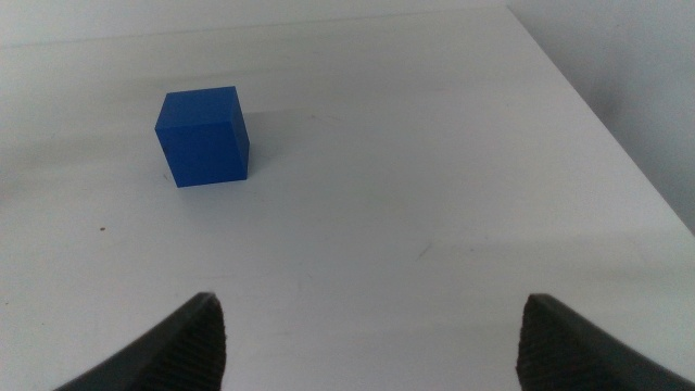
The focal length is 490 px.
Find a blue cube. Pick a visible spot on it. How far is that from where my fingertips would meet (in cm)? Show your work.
Where the fingertips would meet: at (375, 325), depth ≈ 11.9 cm
Blue cube: at (203, 137), depth ≈ 34.2 cm
Forward = object depth − fingertip depth = 34.2 − 11.9 = 22.3 cm
Right of the fingertips ≈ -10.7 cm
Down from the fingertips ≈ -7.1 cm
Total distance = √(forward² + right² + down²) = √(22.3² + (-10.7)² + (-7.1)²) = 25.7 cm
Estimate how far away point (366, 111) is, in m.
0.436
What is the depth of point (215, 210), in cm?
34.7
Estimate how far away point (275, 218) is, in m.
0.336
